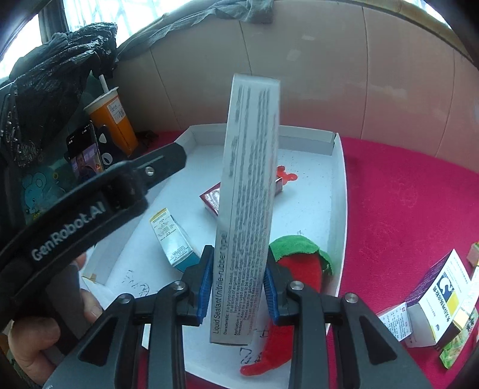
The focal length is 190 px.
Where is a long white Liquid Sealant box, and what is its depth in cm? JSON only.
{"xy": [248, 176], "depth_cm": 8.9}
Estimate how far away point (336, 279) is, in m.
0.114
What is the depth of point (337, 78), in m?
0.211
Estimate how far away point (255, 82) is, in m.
0.081
